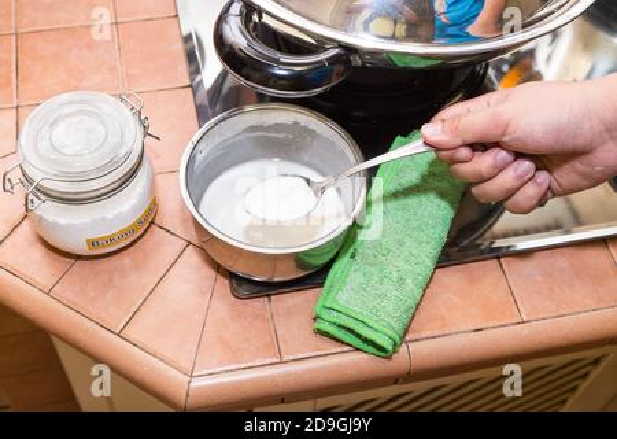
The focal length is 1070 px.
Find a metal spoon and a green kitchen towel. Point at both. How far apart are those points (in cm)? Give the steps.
Metal spoon: pixel (351, 172), depth ≈ 84.1 cm
Green kitchen towel: pixel (390, 253), depth ≈ 84.8 cm
Offset across the image ≈ 7.1 cm
Depth offset = 84.8 − 84.1 = 0.7 cm
Total distance = √(offset across the image² + depth offset²) = √(7.1² + 0.7²) = 7.1 cm
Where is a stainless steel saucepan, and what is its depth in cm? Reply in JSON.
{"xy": [269, 144], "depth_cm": 90.7}
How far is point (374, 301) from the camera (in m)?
0.824
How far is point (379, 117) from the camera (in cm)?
92.1
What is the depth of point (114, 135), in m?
0.821
